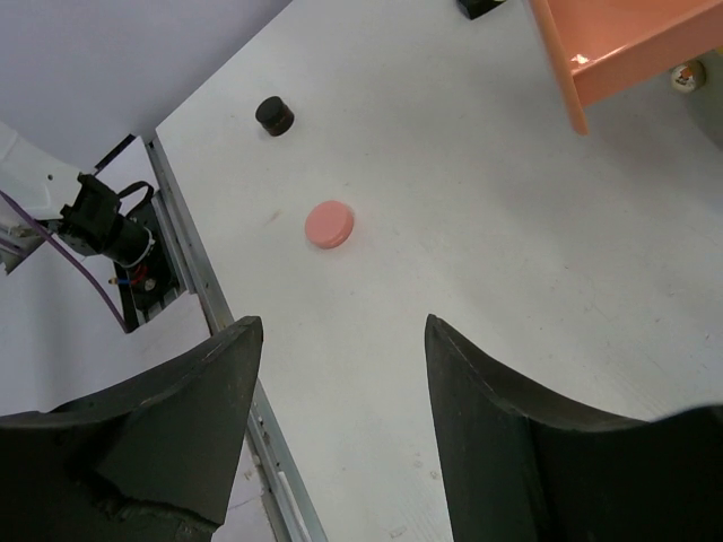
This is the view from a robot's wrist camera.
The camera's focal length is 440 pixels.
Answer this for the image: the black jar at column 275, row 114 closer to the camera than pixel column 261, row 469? No.
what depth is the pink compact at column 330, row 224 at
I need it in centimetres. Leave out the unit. 49.3
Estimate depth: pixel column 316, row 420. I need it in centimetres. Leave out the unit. 41.8
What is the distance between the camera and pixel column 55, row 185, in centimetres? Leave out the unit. 50.3
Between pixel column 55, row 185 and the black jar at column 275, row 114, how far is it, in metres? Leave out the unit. 0.280
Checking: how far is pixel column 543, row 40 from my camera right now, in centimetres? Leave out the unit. 21.9
